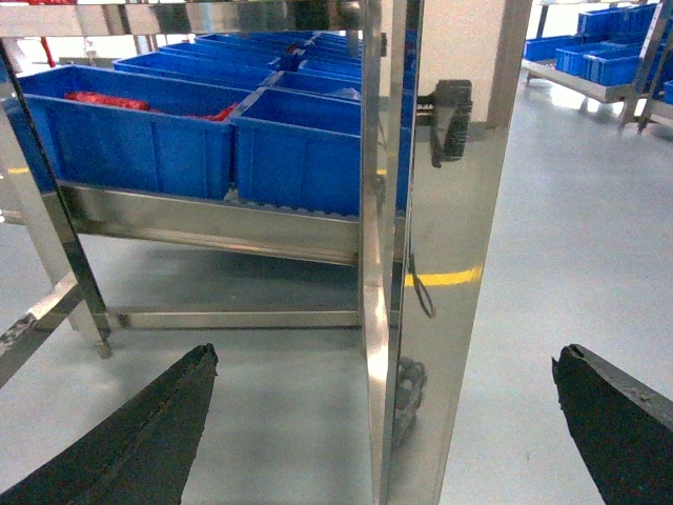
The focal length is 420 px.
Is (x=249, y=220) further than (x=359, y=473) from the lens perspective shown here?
Yes

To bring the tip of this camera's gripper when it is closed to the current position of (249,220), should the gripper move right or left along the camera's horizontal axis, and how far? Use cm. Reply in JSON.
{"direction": "left", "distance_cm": 20.0}

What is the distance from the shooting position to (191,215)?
0.852 meters

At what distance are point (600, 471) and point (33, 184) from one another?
2.787 ft

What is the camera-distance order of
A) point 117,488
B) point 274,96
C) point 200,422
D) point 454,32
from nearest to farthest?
point 117,488 → point 200,422 → point 454,32 → point 274,96

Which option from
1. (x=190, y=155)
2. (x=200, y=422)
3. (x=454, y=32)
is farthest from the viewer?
(x=190, y=155)

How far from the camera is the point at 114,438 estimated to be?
7.1cm

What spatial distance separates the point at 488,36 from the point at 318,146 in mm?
711

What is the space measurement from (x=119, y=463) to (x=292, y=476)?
0.697m

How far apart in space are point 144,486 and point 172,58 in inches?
63.10

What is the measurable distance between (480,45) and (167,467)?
0.502ft

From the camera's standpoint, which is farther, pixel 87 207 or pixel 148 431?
pixel 87 207

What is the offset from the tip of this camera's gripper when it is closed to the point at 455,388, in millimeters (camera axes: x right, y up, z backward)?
(57, -53, -147)

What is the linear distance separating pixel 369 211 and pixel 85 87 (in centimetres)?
84.1

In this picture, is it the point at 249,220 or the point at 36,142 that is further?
the point at 249,220

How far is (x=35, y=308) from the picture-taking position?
28.68 inches

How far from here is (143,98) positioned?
3.532 ft

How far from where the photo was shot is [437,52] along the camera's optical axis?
5.72 inches

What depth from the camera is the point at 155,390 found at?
0.273 ft

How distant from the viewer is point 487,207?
0.177 meters

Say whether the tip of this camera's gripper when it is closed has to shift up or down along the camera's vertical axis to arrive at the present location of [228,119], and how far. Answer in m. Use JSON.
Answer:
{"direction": "up", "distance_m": 0.299}

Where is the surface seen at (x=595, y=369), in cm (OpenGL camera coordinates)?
(5.1, -2.2, -8.5)

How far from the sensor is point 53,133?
2.618 feet

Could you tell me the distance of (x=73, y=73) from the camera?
3.377 ft

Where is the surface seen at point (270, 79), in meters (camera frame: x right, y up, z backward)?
(-0.225, 0.565, -1.303)

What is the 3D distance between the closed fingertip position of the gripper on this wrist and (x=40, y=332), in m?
0.800

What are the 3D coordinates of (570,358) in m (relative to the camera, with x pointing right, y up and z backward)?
(0.051, -0.022, -0.093)
